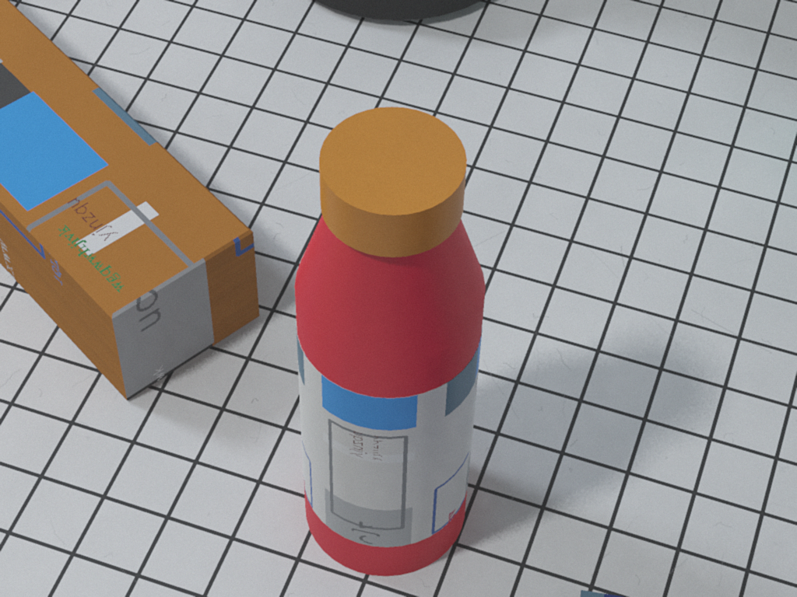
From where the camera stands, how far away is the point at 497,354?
483 mm

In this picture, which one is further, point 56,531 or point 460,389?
point 56,531

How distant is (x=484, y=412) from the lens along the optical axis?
0.471m

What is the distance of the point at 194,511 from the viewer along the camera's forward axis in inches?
17.70

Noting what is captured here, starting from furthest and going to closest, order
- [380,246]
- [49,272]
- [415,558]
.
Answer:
1. [49,272]
2. [415,558]
3. [380,246]

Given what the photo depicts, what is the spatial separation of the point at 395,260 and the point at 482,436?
4.96 inches

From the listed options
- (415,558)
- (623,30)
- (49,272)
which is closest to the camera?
(415,558)

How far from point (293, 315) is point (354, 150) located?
0.148m

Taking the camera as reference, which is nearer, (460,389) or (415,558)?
(460,389)

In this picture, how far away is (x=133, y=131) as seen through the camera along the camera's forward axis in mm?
481

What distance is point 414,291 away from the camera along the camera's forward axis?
0.356 m

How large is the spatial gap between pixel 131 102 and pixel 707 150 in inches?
7.17

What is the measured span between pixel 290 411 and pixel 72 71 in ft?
0.393

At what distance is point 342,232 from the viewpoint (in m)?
0.348

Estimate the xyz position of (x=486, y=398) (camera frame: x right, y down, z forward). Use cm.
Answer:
(2.4, 2.8, 47.4)

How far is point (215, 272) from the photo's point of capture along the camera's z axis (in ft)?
1.509

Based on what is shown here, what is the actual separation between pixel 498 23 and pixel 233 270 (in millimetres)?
154

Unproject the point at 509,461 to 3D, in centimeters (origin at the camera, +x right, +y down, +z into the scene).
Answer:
(3.0, 4.4, 46.1)

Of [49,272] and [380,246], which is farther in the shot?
[49,272]

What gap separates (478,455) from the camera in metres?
0.462

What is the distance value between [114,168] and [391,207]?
156 millimetres

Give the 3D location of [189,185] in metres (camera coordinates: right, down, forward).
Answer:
(-0.057, -0.031, 0.469)

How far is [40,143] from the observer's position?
0.478 m
